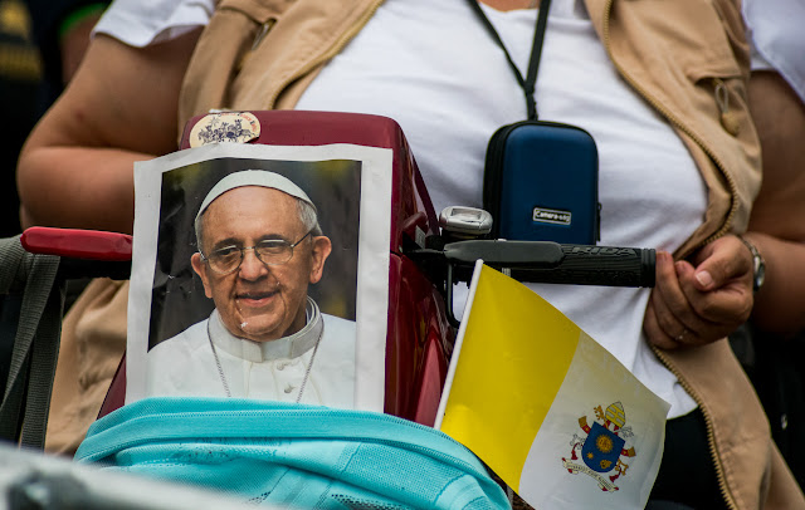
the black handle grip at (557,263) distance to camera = 47.8 inches
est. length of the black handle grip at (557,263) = 7.2 inches
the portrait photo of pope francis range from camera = 45.1 inches
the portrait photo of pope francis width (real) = 7.2 inches
